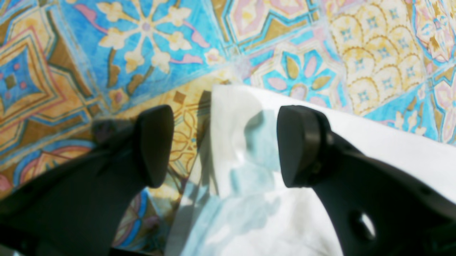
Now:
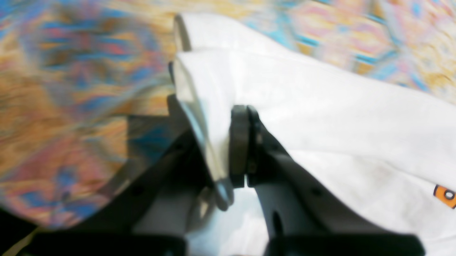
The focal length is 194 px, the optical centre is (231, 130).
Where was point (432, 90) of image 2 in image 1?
[344, 61]
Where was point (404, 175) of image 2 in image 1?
hidden
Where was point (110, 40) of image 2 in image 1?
out of view
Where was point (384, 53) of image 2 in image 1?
[300, 16]
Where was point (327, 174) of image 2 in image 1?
[228, 133]
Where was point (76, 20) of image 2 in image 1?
out of view
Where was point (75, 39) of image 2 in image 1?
out of view
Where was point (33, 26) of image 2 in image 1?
out of view
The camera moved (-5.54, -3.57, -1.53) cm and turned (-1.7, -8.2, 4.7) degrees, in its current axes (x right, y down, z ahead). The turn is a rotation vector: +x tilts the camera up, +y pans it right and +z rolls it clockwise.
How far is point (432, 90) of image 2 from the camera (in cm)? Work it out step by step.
In image 1: (344, 61)
Lens distortion: small
Without the rotation = (344, 61) rotated by (1.7, 8.2, -4.7) degrees = (379, 36)
Parallax in y = 36 - 90 = -54 px
Pixels from centre = 36 - 130 = -94 px
Depth = (focal length · move down - pixels from centre · move ahead) / parallax = (194 · (-3.57) - (-94) · (-1.53)) / (-54) = (-692.58 - 143.82) / (-54) = -836.4 / (-54) = 15.5 cm
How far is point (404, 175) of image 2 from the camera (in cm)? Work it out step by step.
In image 1: hidden, so can't triangulate
Depth ≈ 15.1 cm
